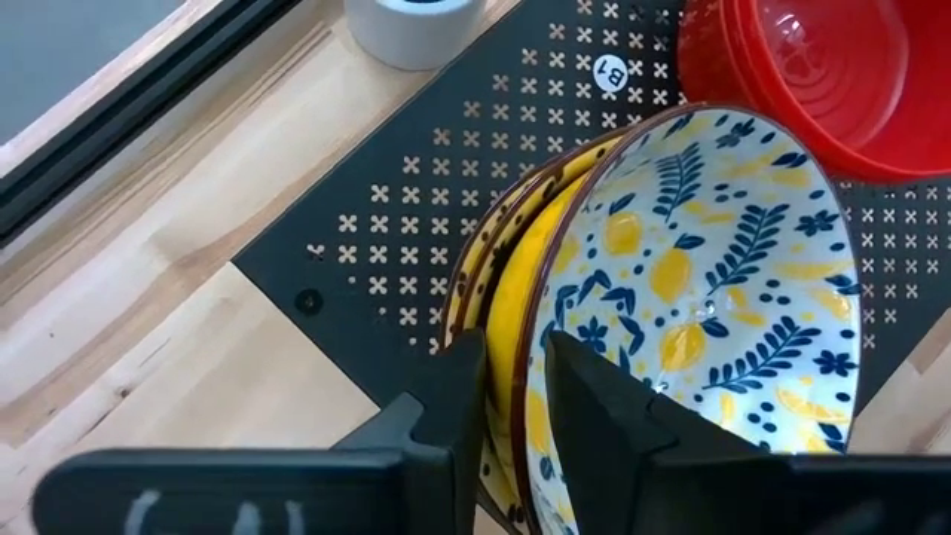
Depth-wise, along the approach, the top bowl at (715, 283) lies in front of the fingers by 0.050 metres.
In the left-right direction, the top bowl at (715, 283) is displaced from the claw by 0.067 metres to the right.
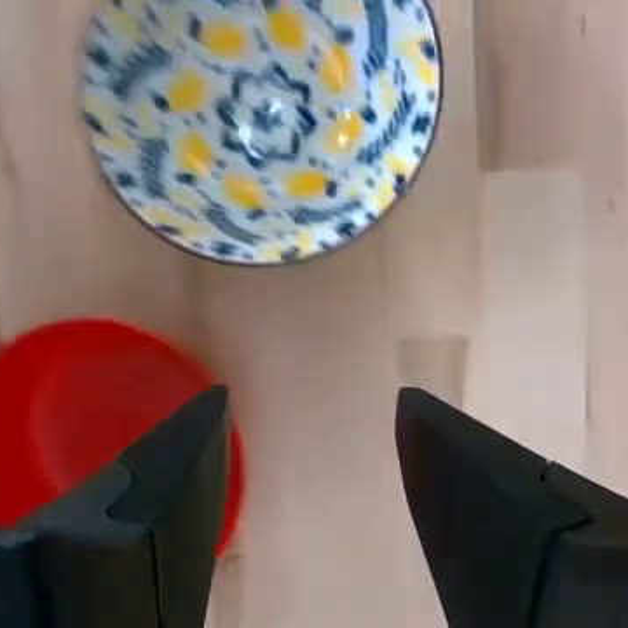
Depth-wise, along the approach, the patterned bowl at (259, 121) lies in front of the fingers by 0.156 metres.
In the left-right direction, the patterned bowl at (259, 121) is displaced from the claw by 0.016 metres to the left.
